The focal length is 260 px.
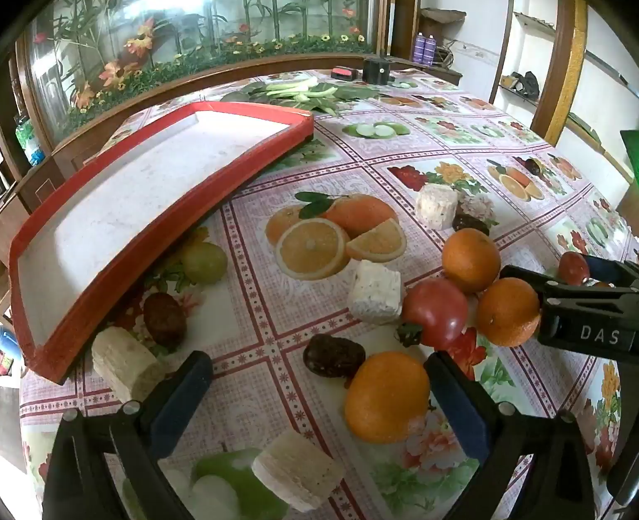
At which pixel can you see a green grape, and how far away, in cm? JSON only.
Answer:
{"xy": [204, 263], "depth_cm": 12.4}

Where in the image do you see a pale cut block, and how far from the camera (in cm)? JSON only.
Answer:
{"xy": [298, 469], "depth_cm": 6.2}

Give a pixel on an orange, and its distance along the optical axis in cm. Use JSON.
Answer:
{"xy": [387, 398], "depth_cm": 7.2}

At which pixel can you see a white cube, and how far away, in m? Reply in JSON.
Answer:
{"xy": [375, 292], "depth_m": 0.105}

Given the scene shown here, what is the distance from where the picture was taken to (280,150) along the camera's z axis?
0.635 feet

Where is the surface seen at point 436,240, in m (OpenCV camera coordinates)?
(0.078, -0.014, 0.158)

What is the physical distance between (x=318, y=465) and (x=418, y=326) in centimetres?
6.8

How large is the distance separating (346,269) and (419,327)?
0.06 metres

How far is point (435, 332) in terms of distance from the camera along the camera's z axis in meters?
0.10

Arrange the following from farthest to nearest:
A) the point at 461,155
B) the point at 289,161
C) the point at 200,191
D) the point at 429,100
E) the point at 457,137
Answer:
the point at 429,100
the point at 457,137
the point at 461,155
the point at 289,161
the point at 200,191

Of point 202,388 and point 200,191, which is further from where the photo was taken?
point 200,191

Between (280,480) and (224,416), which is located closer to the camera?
(280,480)

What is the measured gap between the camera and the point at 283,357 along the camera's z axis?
4.33 inches

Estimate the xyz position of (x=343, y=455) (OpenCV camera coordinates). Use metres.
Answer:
(0.010, 0.079, 0.082)

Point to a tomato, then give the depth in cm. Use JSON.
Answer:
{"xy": [437, 311], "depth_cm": 9.8}

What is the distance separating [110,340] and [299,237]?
0.12 metres

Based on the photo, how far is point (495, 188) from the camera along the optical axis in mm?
206

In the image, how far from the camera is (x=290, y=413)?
0.308ft

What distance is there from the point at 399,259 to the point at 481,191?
0.13 meters

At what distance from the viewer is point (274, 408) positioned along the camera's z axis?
0.311ft

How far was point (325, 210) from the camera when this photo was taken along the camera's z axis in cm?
17.2

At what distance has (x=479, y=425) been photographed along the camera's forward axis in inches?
2.15

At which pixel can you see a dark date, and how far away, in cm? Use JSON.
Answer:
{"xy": [333, 355], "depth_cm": 9.8}
